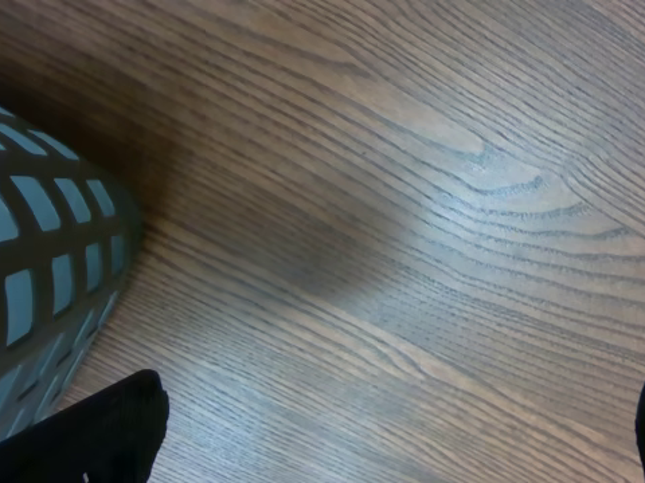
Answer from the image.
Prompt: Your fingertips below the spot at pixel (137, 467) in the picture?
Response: No.

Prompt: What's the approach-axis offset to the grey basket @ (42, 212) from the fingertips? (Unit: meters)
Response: 0.056 meters or so.

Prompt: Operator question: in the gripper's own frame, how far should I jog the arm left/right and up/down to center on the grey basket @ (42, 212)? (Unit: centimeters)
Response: Shift 10.6 centimeters left and 2.1 centimeters up.

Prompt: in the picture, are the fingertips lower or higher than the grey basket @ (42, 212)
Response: In the picture, the fingertips appear lower than the grey basket @ (42, 212).

